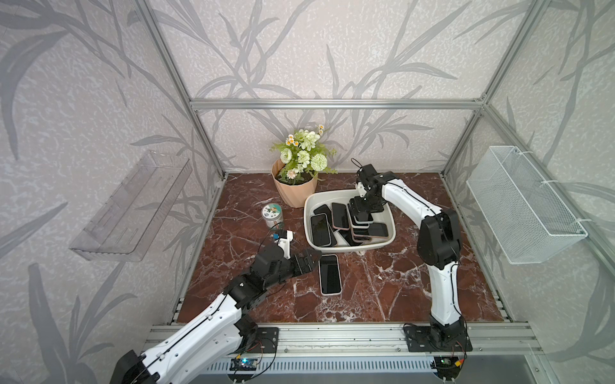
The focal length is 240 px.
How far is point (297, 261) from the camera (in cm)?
67.6
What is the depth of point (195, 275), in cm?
89.0
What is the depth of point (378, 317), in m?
0.80
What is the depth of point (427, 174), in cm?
124.8
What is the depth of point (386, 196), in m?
0.70
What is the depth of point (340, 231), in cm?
99.0
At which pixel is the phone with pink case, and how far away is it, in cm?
(333, 286), 84.0 cm
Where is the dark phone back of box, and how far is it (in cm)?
(323, 209), 107.5 cm
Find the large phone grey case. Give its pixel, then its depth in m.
(320, 236), 0.974 m
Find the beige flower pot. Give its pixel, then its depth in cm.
(291, 196), 99.1 cm
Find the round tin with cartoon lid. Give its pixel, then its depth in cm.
(272, 213), 96.5 cm
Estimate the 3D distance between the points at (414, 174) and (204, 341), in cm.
111.7
